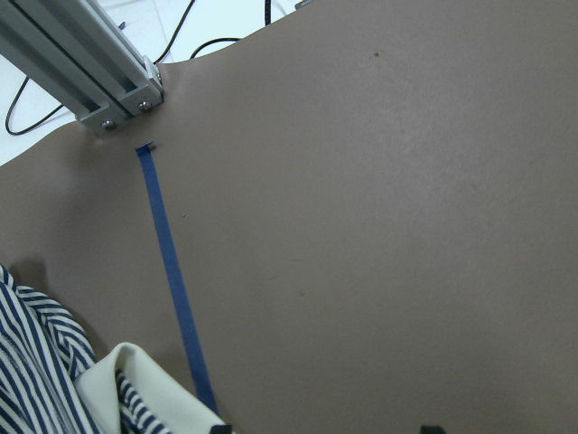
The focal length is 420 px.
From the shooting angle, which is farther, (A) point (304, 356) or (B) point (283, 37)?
(B) point (283, 37)

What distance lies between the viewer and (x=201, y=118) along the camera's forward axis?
0.32 meters

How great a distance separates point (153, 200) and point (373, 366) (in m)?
0.19

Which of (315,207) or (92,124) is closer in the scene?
(315,207)

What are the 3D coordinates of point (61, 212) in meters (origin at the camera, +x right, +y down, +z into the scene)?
(-0.177, -0.002, 0.324)

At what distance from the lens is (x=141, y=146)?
324mm

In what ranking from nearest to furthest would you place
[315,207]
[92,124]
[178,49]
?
1. [315,207]
2. [92,124]
3. [178,49]

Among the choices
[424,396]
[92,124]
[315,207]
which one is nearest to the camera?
[424,396]

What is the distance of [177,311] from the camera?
0.27m

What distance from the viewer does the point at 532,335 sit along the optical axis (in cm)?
20.6

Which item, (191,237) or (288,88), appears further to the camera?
(288,88)

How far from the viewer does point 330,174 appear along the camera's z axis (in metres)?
0.27

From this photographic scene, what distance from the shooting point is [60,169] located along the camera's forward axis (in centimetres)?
34.2

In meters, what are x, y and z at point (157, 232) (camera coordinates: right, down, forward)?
(-0.093, 0.012, 0.292)

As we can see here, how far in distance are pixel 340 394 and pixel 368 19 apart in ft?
0.85

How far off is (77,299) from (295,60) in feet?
0.77

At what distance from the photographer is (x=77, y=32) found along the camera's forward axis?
26.6 centimetres

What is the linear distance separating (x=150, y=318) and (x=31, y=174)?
18.0cm

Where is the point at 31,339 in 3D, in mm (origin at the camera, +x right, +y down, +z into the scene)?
(-169, 81, 272)

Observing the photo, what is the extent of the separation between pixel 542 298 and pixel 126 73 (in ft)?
0.97

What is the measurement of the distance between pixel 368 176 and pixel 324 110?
0.06m

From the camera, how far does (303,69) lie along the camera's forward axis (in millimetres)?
311

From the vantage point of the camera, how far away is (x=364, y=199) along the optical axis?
0.849 feet
